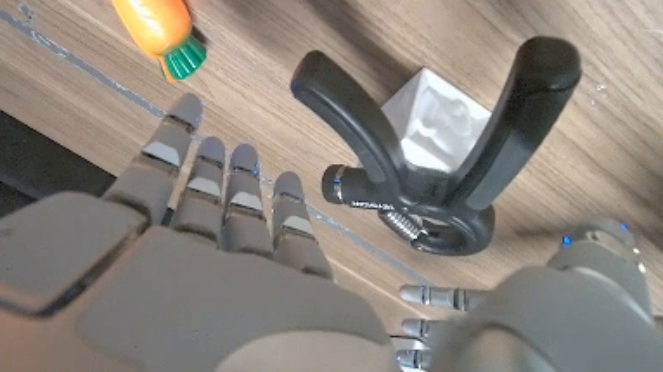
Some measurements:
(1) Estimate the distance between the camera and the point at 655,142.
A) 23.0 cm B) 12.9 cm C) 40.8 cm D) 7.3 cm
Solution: A)
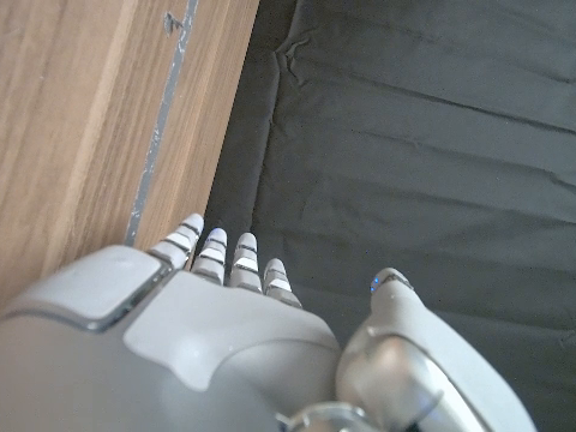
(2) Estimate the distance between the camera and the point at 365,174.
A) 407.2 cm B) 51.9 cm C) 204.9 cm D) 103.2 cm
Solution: B)
